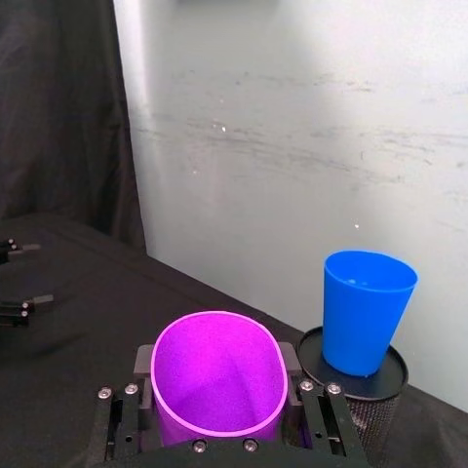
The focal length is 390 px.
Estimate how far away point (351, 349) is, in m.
0.283
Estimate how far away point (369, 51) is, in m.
0.609
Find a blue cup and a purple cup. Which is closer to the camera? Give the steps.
Blue cup: pixel (355, 336), depth ≈ 27.6 cm
Purple cup: pixel (218, 372), depth ≈ 17.0 cm
Compare the depths: 17.0 < 27.6
Closer: purple cup
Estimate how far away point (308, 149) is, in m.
0.728
